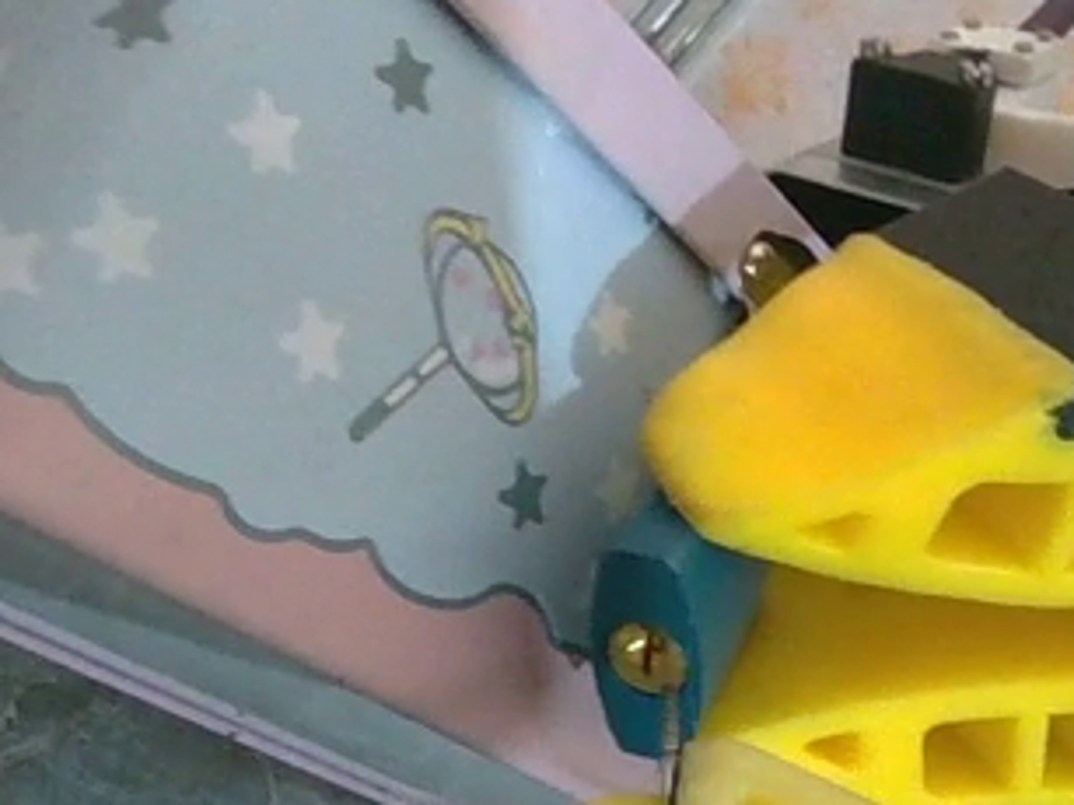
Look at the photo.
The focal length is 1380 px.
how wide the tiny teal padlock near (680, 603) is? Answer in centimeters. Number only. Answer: 1.4
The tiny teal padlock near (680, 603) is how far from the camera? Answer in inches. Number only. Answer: 4.8
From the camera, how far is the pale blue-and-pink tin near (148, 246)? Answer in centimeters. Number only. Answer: 11.2
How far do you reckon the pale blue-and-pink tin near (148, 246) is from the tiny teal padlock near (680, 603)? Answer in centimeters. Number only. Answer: 5.5
